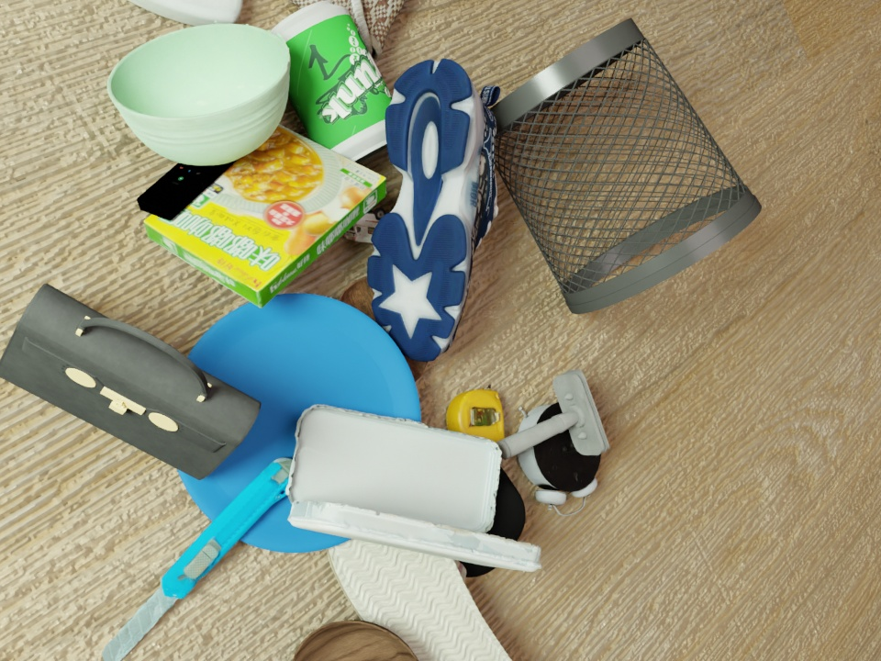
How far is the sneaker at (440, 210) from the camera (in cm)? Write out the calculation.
Edge pixels: (450, 59), (415, 361)
True size parallel to the image plane ~ 28.5 cm
Size in the image = sqrt((450 - 415)**2 + (361 - 59)**2) = 304 px
Focal length ~ 840 px
Depth = focal length * true size / size in the image = 840 * 28.5 / 304 = 78.8 cm
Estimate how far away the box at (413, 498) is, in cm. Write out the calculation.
Edge pixels: (288, 497), (539, 548)
True size parallel to the image plane ~ 21.4 cm
Size in the image = sqrt((539 - 288)**2 + (548 - 497)**2) = 256 px
Depth = focal length * true size / size in the image = 840 * 21.4 / 256 = 70.2 cm
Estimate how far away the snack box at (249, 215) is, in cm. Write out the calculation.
Edge pixels: (143, 223), (385, 179)
True size parallel to the image plane ~ 21.2 cm
Size in the image = sqrt((385 - 143)**2 + (223 - 179)**2) = 246 px
Depth = focal length * true size / size in the image = 840 * 21.2 / 246 = 72.4 cm
